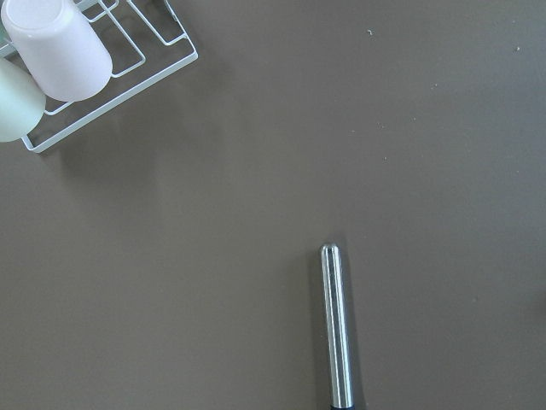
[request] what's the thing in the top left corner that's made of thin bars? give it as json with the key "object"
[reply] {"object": "wire rack"}
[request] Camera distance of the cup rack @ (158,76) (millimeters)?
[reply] roughly 477 mm
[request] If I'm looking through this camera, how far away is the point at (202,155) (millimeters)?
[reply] roughly 472 mm
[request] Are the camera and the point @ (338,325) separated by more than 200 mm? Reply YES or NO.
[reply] YES
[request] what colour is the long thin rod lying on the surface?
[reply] the rod is a shiny silver.
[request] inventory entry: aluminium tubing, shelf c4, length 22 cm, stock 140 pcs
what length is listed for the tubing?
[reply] the listed length is 22 cm.
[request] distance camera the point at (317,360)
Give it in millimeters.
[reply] roughly 446 mm
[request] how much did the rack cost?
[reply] can't tell from a photo
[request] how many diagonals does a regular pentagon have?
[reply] five diagonals
